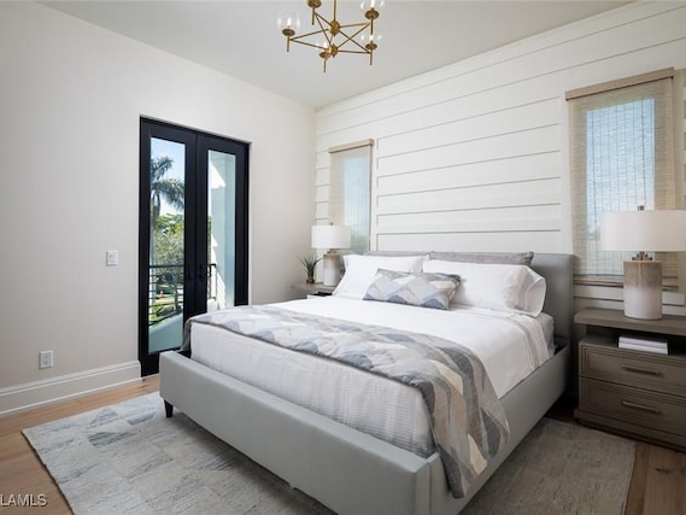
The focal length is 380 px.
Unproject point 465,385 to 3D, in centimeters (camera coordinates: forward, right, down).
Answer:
(146, 48, 50)

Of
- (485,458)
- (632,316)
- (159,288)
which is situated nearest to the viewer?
(485,458)

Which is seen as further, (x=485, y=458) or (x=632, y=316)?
(x=632, y=316)

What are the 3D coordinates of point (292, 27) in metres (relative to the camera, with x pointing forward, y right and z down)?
(2.00, -0.27, -1.22)

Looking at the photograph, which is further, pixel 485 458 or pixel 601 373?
pixel 601 373

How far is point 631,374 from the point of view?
7.18 ft

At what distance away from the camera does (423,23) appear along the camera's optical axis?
2874 millimetres

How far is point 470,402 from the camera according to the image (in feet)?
4.76

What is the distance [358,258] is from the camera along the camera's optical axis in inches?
142

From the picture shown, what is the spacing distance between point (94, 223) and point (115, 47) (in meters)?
1.42

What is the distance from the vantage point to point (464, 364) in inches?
60.1

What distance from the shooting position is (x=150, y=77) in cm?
326

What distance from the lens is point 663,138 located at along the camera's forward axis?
246 centimetres

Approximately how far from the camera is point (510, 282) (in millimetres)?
2604

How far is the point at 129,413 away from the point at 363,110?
357 cm

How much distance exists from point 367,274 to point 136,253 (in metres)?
1.97

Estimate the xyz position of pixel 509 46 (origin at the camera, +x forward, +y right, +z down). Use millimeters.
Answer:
(3156, 1409, -1784)

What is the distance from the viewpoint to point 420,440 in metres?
1.27

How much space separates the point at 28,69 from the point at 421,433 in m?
3.38

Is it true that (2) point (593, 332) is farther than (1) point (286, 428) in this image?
Yes

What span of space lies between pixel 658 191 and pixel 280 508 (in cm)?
293

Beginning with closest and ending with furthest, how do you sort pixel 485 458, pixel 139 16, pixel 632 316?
pixel 485 458
pixel 632 316
pixel 139 16

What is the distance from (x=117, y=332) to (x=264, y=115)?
2621 mm
